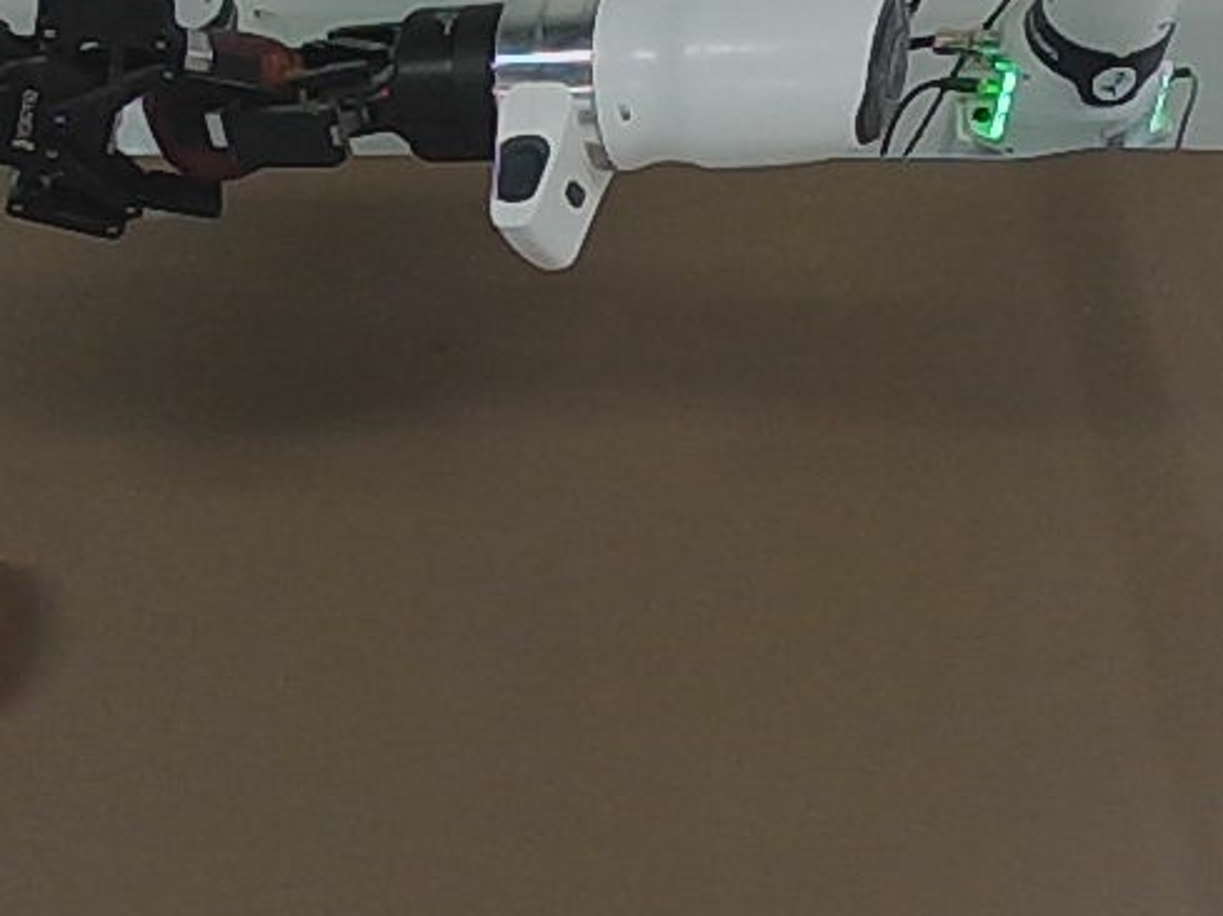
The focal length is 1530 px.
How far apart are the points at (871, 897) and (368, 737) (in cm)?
31.5
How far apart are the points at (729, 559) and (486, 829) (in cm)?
24.3
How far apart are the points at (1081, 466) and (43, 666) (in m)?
0.706
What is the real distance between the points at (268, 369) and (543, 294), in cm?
21.2
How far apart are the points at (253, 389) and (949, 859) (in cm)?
57.3
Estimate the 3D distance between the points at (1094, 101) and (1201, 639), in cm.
54.2
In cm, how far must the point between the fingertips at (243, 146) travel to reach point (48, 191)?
10.1
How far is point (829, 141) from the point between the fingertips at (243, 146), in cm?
29.6
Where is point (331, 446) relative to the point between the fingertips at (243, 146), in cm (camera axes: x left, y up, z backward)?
0.9, -15.3, -30.3
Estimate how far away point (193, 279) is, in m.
1.168
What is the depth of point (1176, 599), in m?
1.007
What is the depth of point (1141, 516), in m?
1.044
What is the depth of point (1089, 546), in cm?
103.3
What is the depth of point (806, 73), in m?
0.653
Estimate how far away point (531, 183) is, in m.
0.685
